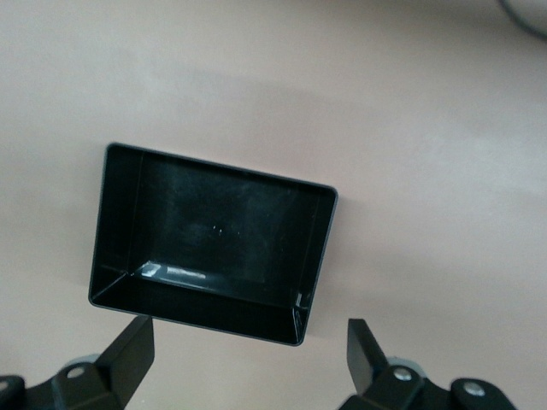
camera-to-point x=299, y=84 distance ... 518 mm
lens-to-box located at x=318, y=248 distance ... 509 mm
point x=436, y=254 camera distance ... 558 mm
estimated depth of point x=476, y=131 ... 526 mm
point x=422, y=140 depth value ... 530 mm
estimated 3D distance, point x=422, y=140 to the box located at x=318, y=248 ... 242 mm
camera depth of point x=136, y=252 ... 562 mm
